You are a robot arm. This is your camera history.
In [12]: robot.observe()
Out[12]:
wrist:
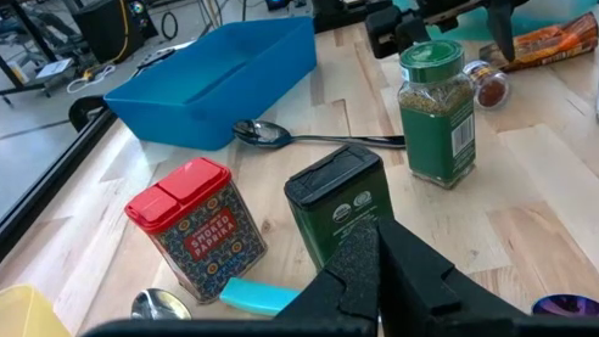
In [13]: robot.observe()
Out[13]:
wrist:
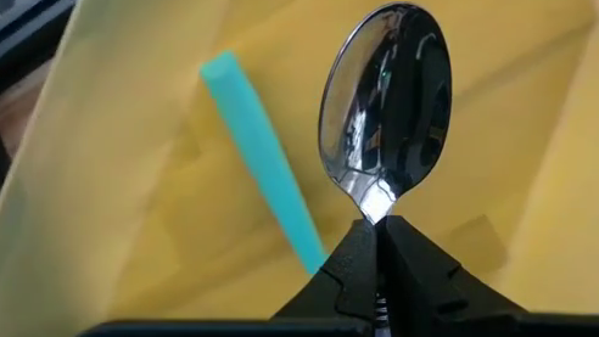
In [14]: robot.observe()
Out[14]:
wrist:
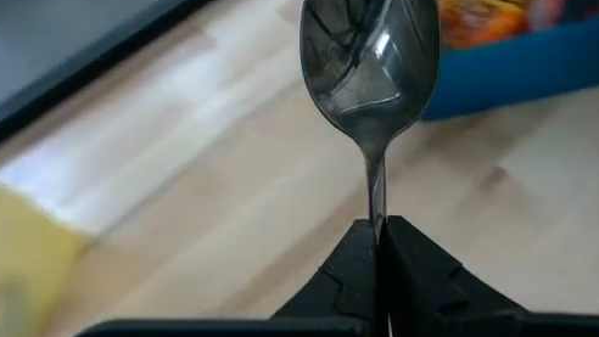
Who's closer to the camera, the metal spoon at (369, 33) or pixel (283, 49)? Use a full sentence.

Checking the metal spoon at (369, 33) against pixel (283, 49), the one with less depth is the metal spoon at (369, 33).

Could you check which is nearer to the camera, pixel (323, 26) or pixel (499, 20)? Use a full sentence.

Between pixel (323, 26) and pixel (499, 20), the one that comes first in depth is pixel (323, 26).

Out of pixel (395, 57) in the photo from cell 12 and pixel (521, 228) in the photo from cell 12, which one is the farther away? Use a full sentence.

Of the two, pixel (395, 57) in the photo from cell 12 and pixel (521, 228) in the photo from cell 12, the farther is pixel (395, 57) in the photo from cell 12.

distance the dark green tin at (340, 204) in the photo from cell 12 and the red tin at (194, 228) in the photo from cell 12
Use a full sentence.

The straight-line distance between the dark green tin at (340, 204) in the photo from cell 12 and the red tin at (194, 228) in the photo from cell 12 is 10.0 cm.

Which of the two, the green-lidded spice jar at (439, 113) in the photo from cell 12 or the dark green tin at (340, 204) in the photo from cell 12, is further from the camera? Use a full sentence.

Of the green-lidded spice jar at (439, 113) in the photo from cell 12 and the dark green tin at (340, 204) in the photo from cell 12, the one sitting further away is the green-lidded spice jar.

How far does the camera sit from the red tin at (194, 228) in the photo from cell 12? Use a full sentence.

Judging by eye, the red tin at (194, 228) in the photo from cell 12 is 26.4 cm from the camera.

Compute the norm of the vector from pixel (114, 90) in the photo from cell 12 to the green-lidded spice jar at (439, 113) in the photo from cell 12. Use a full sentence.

The 3D distance between pixel (114, 90) in the photo from cell 12 and the green-lidded spice jar at (439, 113) in the photo from cell 12 comes to 43.1 cm.

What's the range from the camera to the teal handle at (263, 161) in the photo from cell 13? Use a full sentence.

The teal handle at (263, 161) in the photo from cell 13 has a depth from the camera of 17.3 cm.

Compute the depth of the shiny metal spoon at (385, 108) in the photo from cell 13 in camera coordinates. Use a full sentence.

The estimated depth of the shiny metal spoon at (385, 108) in the photo from cell 13 from the camera is 10.8 cm.

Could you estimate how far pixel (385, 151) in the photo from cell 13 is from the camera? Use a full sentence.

Looking through the camera, pixel (385, 151) in the photo from cell 13 is about 10.8 cm away.

